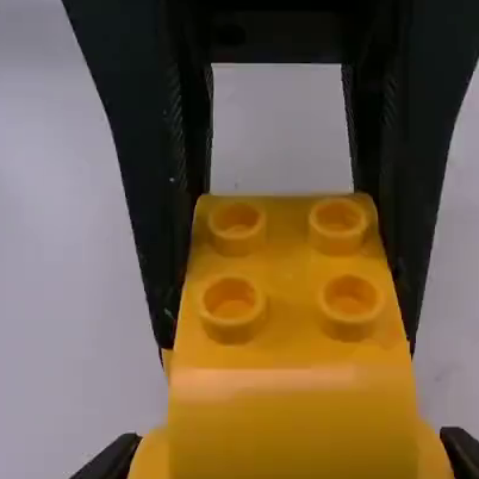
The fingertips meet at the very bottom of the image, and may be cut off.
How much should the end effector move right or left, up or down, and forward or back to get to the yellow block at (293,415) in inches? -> left: 0.0 in, up: 1.2 in, back: 0.8 in
